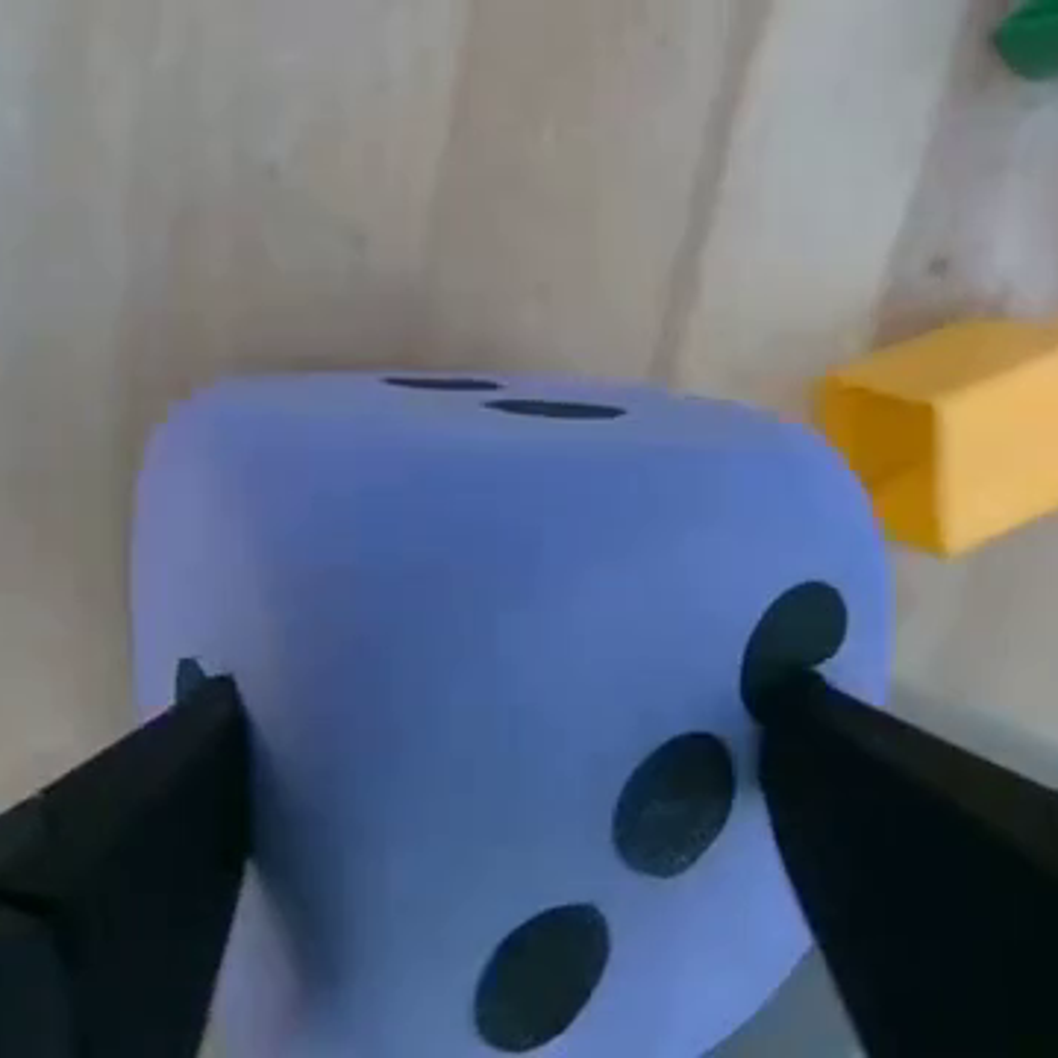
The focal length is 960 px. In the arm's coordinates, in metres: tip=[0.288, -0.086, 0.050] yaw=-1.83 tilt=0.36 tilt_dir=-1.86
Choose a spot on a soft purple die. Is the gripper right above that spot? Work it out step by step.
Soft purple die: pixel (483, 559)
Where the gripper would land: (498, 704)
Error right in the picture ≈ -0.011 m
Error up in the picture ≈ 0.027 m
Picture right, in the arm's axes = (cos(yaw), sin(yaw)) = (cos(-1.83), sin(-1.83)) = (-0.256, -0.967)
Picture up, in the arm's axes = (-sin(yaw), cos(yaw)) = (0.967, -0.256)
Move = error right × picture right + error up × picture up = -0.011 × (-0.256, -0.967) + 0.027 × (0.967, -0.256) = (0.029, 0.004) m
New position = tip + move = (0.288, -0.086) + (0.029, 0.004) = (0.317, -0.082) m
Distance to move = √(0.029² + 0.004²) = 0.029 m
Lined up (within 0.02 m)? 0.029 ≥ 0.02, so no
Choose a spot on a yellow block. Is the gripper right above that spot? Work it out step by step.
Yellow block: pixel (974, 415)
Where the gripper would land: (498, 704)
Error right in the picture ≈ 0.093 m
Error up in the picture ≈ 0.021 m
Picture right, in the arm's axes = (cos(yaw), sin(yaw)) = (cos(-1.83), sin(-1.83)) = (-0.256, -0.967)
Picture up, in the arm's axes = (-sin(yaw), cos(yaw)) = (0.967, -0.256)
Move = error right × picture right + error up × picture up = 0.093 × (-0.256, -0.967) + 0.021 × (0.967, -0.256) = (-0.004, -0.095) m
New position = tip + move = (0.288, -0.086) + (-0.004, -0.095) = (0.284, -0.181) m
Distance to move = √((-0.004)² + (-0.095)²) = 0.095 m
Lined up (within 0.02 m)? 0.095 ≥ 0.02, so no
